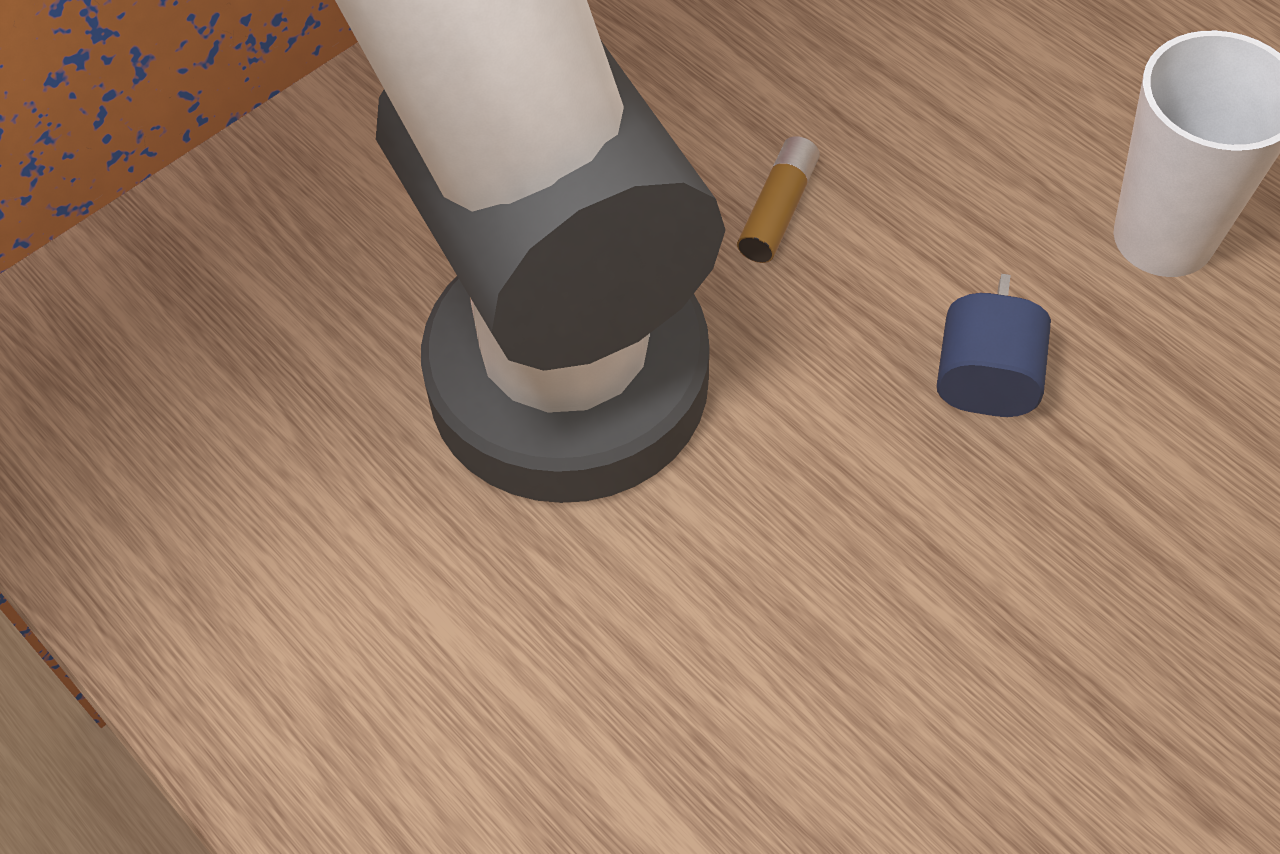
Jaw opening for the plug at (994, 353) in millimetres? Tell me briefly. -> roughly 44 millimetres
For the log: distance between the cup at (1186, 170) and the plug at (994, 353) in millimetres? Answer in a sentence. -> I get 110 millimetres.
Length of the plug at (994, 353) (longest side) in millimetres? Tell me briefly. -> Somewhere around 63 millimetres.
